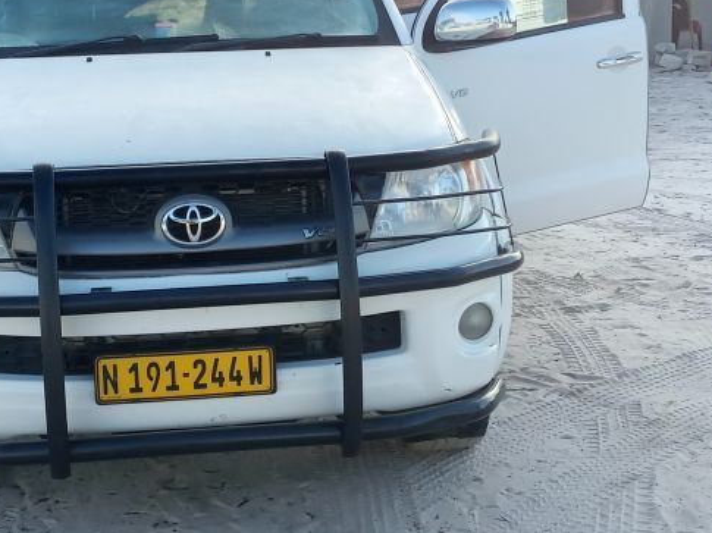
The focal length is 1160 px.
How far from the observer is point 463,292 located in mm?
3097

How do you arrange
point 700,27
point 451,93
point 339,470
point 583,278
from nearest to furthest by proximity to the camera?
point 339,470, point 451,93, point 583,278, point 700,27

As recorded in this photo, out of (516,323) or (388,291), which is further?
(516,323)

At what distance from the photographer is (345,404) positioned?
2.96m

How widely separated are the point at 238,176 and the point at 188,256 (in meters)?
0.24

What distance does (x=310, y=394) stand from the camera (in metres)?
2.98

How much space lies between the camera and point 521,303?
18.3ft

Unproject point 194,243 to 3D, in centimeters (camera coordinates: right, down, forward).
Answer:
(-41, -6, 292)

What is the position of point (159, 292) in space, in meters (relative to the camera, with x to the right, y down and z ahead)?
(-0.48, 0.07, 2.84)

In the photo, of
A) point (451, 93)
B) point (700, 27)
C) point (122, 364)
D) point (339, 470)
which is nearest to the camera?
point (122, 364)

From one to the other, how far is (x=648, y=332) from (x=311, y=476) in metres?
2.03

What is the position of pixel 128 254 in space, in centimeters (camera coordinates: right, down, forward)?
(-58, -3, 291)

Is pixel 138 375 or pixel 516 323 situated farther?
pixel 516 323

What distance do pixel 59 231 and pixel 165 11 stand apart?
4.40 ft

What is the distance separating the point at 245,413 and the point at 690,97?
10.6m

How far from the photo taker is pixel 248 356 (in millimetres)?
2929

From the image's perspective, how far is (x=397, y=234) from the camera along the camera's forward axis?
310cm

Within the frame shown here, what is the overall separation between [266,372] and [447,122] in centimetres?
92

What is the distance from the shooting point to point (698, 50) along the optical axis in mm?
15603

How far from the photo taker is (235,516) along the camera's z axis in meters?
3.48

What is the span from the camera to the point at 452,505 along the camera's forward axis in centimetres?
354

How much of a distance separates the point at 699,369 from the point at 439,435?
1778 millimetres

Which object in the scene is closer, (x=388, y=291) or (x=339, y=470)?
(x=388, y=291)
